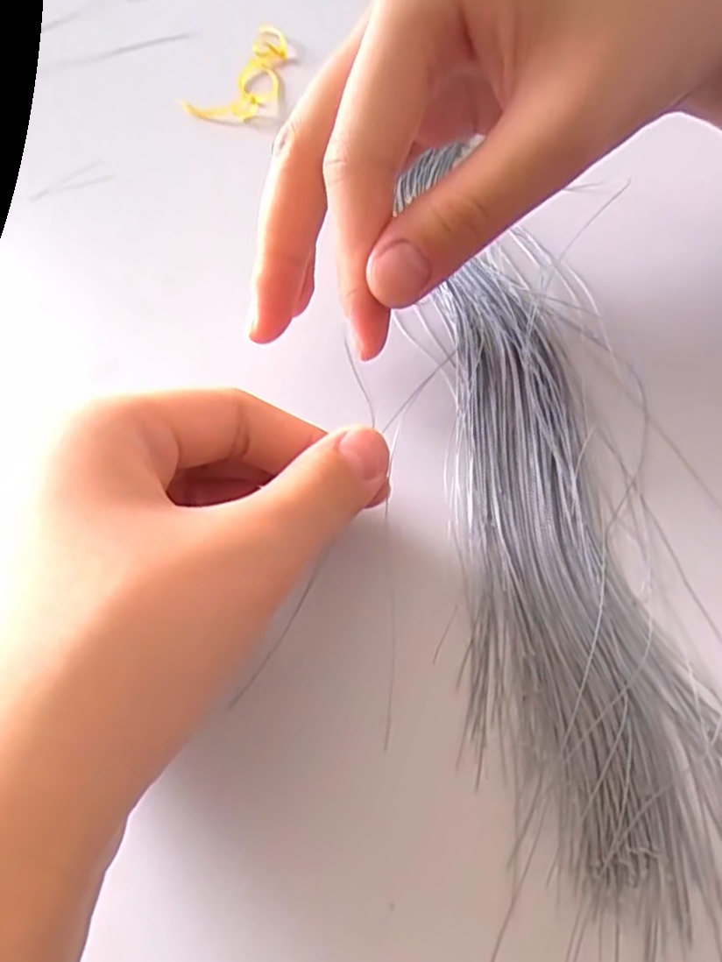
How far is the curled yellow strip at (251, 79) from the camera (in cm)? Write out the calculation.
Opposite edges: (197, 119), (284, 35)
Physical size ≈ 5.8 cm
Size in the image = sqrt((284 - 197)^2 + (119 - 35)^2) = 121 px
Focal length ≈ 660 px
Distance = focal length * physical size / size in the image = 660 * 5.8 / 121 = 31.6 cm
